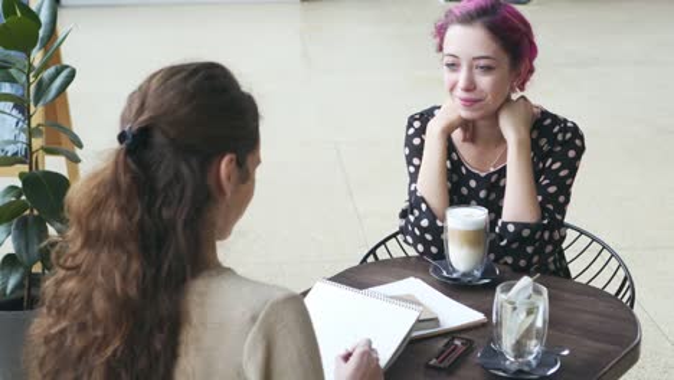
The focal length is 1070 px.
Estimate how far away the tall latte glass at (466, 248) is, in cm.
206.2
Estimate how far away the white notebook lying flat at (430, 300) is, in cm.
198.1
